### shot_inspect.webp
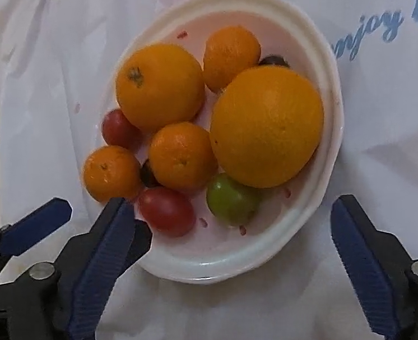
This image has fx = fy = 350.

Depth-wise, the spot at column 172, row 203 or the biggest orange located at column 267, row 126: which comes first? The biggest orange located at column 267, row 126
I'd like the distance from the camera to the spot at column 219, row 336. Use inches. Around 8.0 inches
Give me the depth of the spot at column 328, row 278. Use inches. Around 6.4 inches
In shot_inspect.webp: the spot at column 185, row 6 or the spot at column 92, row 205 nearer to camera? The spot at column 185, row 6
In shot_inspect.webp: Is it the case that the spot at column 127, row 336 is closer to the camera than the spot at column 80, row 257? No
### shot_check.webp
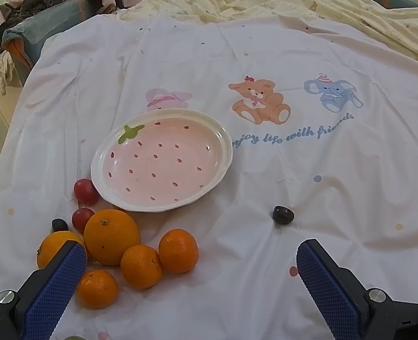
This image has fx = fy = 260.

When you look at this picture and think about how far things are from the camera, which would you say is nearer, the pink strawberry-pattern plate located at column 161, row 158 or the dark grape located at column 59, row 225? The dark grape
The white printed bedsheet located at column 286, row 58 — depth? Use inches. Around 22.1 inches
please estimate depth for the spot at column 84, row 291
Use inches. Around 8.2 inches
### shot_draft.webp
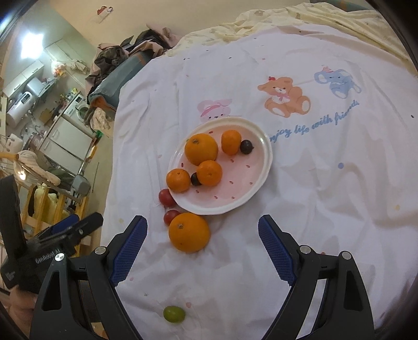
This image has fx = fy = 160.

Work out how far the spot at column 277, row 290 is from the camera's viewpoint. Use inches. Around 5.6 inches
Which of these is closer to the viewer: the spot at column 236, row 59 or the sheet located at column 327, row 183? The sheet located at column 327, row 183
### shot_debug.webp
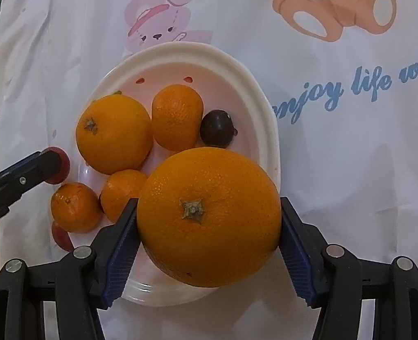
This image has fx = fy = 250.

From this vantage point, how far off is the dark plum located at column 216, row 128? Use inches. Around 6.5 inches
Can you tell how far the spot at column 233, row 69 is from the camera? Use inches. Around 6.1 inches
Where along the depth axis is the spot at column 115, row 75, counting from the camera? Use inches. Around 8.1 inches
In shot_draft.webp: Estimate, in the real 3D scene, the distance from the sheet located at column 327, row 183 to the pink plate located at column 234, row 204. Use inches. Around 5.8 inches
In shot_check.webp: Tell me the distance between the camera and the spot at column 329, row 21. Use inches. Around 30.7 inches
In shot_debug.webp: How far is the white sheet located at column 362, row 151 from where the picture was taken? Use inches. Around 5.1 inches
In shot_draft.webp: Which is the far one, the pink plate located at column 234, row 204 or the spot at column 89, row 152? The spot at column 89, row 152
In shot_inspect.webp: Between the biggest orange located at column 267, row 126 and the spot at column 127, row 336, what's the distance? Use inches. Around 7.7 inches
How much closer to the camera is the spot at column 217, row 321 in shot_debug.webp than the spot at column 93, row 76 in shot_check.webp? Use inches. 15.7 inches
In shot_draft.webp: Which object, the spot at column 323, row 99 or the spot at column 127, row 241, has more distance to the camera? The spot at column 323, row 99
